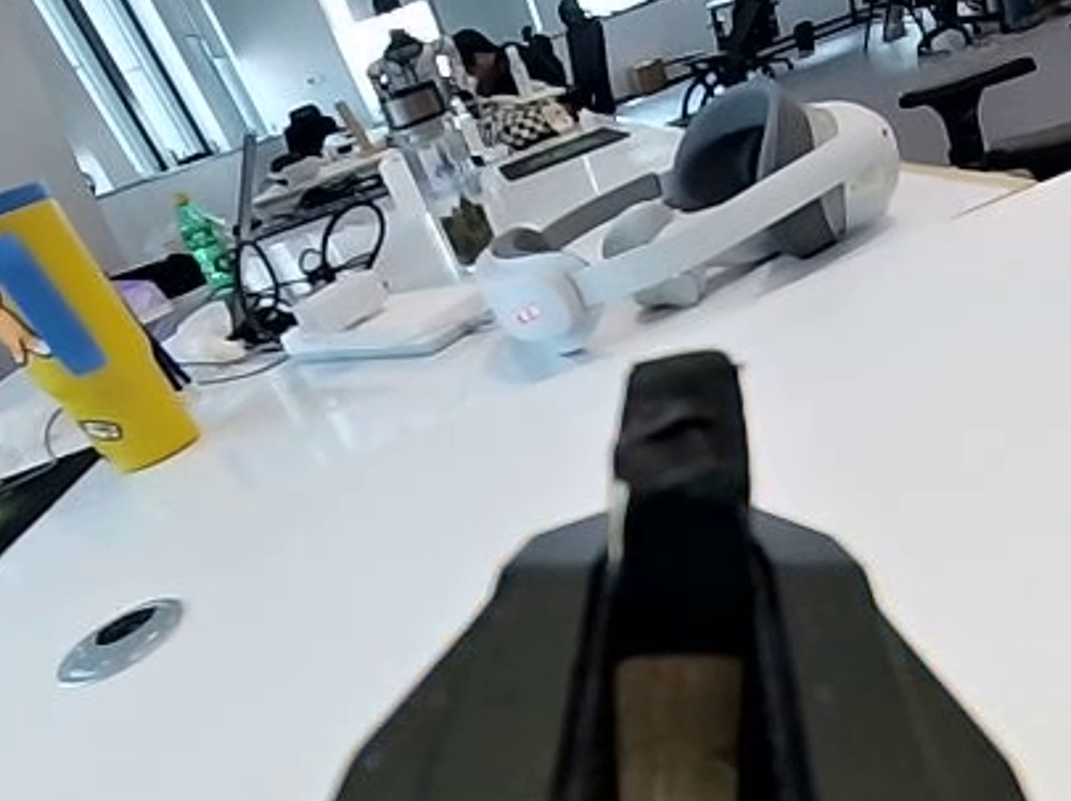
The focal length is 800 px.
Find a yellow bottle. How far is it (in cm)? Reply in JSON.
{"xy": [14, 252], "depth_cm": 54.7}
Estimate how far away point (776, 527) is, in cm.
8.9
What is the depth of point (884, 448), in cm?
31.9
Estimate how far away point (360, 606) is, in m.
0.348
